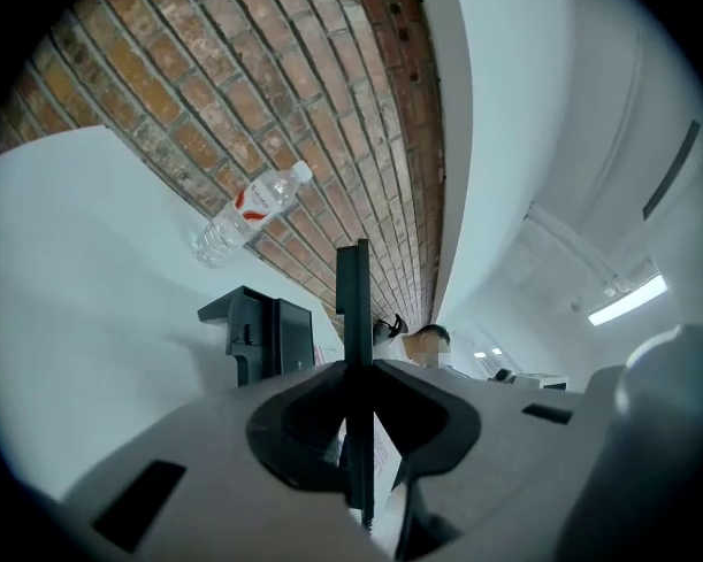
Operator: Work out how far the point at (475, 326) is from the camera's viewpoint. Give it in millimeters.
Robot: 2416
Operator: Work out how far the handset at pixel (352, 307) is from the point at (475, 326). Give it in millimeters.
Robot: 3146
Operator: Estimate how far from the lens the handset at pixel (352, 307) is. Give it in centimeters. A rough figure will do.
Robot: 11
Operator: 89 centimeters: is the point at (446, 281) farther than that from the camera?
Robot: yes
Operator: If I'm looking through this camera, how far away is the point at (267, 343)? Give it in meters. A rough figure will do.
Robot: 0.16
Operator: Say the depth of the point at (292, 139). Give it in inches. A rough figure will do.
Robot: 12
